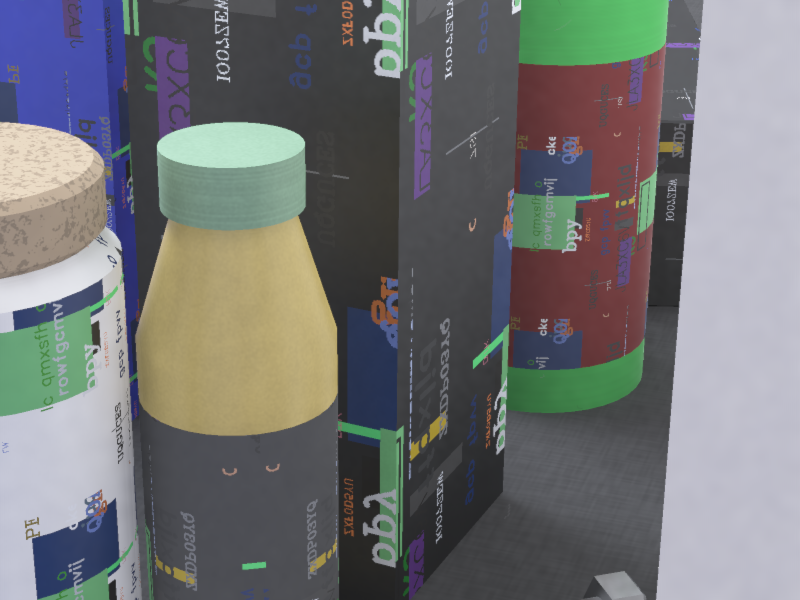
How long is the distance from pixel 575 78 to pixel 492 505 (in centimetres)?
12.6

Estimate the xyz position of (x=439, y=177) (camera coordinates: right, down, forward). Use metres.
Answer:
(0.009, -0.029, 0.414)

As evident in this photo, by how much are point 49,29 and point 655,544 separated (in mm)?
223

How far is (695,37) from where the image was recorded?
704 millimetres

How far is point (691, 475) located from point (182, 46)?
0.538 feet

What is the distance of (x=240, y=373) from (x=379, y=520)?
0.307 feet

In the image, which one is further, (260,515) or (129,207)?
(129,207)

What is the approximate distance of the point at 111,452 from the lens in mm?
353

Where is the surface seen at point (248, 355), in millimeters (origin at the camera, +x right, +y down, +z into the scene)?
(-31, 11, 350)

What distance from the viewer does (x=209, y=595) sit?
0.371 meters

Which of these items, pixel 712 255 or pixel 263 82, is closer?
pixel 712 255

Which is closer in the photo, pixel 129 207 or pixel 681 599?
pixel 681 599

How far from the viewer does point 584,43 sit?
50.1cm

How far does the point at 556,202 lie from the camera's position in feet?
1.704

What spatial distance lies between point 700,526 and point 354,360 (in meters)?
0.119

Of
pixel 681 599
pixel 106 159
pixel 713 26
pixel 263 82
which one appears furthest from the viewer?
pixel 106 159

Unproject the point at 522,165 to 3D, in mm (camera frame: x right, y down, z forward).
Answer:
(36, -40, 516)

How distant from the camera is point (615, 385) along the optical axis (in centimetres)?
55.3

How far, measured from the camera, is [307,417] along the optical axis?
361 mm

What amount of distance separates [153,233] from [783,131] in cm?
18.9

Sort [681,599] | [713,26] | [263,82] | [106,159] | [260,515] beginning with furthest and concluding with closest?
1. [106,159]
2. [263,82]
3. [260,515]
4. [681,599]
5. [713,26]

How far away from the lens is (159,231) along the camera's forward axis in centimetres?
42.8

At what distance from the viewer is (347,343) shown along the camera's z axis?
41.5 centimetres
